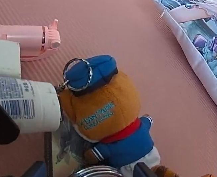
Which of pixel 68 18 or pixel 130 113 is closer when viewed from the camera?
pixel 130 113

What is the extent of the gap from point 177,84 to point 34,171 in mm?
339

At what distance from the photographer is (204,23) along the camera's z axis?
1.260 feet

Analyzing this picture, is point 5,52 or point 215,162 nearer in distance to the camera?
point 5,52

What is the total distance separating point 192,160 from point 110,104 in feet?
0.642

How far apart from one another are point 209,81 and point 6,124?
1.139 ft

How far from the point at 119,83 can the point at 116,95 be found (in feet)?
0.039

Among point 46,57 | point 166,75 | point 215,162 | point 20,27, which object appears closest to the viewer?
point 20,27

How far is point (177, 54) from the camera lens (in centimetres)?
46.4

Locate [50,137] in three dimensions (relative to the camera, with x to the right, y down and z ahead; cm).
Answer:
(-5.4, 4.6, 22.8)

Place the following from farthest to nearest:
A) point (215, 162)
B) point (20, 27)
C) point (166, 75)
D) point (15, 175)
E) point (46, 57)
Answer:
point (166, 75) → point (215, 162) → point (46, 57) → point (20, 27) → point (15, 175)

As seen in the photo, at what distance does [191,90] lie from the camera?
42.0 cm

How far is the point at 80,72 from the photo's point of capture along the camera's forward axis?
0.199m

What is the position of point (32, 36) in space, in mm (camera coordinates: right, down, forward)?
(-81, -57, 257)

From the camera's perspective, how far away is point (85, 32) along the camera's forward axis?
14.51 inches

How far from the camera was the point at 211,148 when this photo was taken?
36.6 centimetres

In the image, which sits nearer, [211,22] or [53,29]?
[53,29]

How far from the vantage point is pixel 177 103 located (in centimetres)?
38.3

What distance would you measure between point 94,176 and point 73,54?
18.3 cm

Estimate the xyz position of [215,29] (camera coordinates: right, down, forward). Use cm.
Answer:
(17.9, -10.0, 38.3)

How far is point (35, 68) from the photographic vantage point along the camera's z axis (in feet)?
0.947

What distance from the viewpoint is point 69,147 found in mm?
228

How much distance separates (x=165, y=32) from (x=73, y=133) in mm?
333
